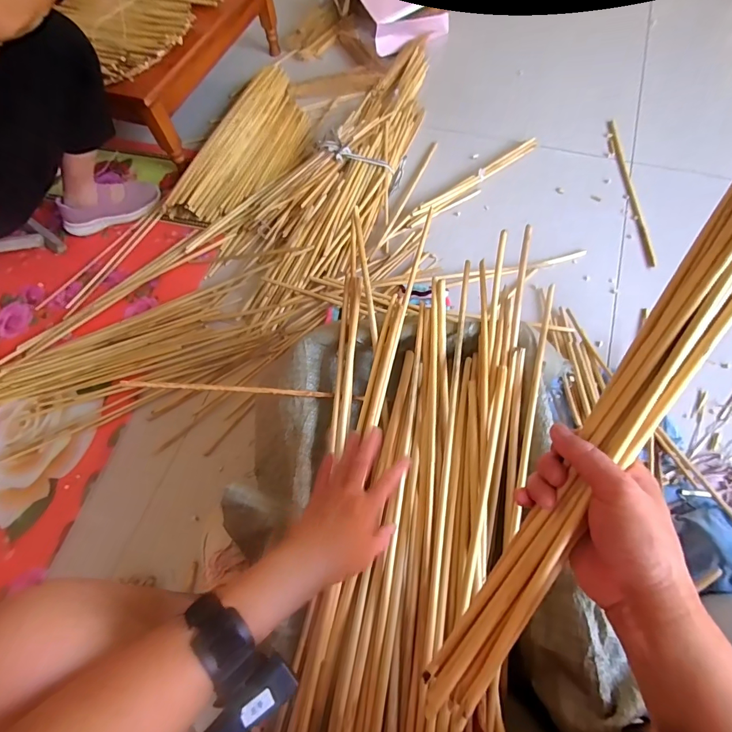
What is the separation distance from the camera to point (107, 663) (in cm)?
28.1

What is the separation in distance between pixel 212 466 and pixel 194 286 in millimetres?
467

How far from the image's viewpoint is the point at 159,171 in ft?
3.907

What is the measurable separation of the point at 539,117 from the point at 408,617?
135.2cm

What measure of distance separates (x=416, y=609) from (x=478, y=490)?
0.146 meters

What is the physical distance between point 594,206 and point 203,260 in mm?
1023

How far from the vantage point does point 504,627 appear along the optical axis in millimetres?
282

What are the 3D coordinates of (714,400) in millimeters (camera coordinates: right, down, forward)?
(708, 70, 794)

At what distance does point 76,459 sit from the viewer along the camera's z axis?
0.823 m

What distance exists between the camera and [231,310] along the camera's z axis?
37.21 inches

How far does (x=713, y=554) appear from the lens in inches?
24.15

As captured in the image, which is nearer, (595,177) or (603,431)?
(603,431)

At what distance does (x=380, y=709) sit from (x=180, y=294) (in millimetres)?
922

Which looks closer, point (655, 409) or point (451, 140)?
point (655, 409)

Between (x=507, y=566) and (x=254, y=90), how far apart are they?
1424mm

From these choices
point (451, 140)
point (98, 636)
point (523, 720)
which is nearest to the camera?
point (98, 636)

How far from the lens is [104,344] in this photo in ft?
3.025

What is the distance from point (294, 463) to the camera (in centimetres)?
49.9

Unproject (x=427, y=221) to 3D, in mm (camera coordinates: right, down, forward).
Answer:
(159, -376, 1015)

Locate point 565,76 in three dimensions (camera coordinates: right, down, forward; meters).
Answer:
(0.631, -0.913, 1.235)

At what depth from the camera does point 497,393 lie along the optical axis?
51.7 cm

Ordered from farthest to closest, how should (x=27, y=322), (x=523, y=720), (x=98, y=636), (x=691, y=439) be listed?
1. (x=27, y=322)
2. (x=691, y=439)
3. (x=523, y=720)
4. (x=98, y=636)

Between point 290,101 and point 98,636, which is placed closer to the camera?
point 98,636
